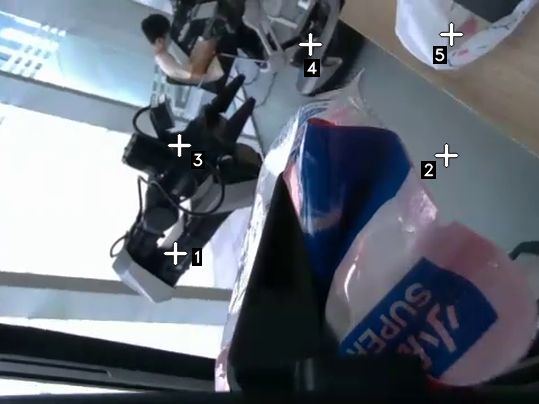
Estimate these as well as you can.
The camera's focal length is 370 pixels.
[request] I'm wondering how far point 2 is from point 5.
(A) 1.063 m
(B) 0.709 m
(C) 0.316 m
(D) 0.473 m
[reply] (A) 1.063 m
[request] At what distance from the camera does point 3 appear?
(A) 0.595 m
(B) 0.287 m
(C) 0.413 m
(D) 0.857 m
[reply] (A) 0.595 m
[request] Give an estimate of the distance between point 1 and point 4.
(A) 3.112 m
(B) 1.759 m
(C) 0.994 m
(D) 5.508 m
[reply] (B) 1.759 m
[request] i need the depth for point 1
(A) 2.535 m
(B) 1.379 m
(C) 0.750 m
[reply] (C) 0.750 m
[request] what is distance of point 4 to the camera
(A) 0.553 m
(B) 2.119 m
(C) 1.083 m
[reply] (B) 2.119 m
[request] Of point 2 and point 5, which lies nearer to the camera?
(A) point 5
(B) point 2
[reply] (A) point 5
